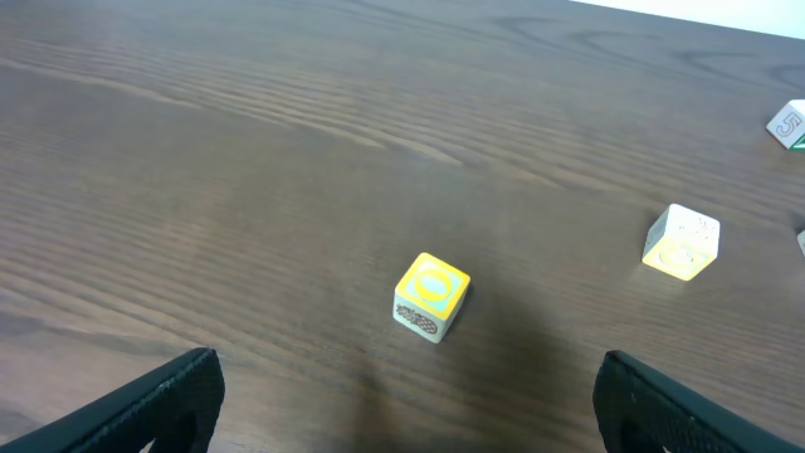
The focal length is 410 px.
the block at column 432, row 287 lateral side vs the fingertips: right
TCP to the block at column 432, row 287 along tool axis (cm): 10
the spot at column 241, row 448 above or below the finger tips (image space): below
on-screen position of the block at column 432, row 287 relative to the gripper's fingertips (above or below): above
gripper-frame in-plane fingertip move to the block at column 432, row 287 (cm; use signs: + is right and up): (1, -5)
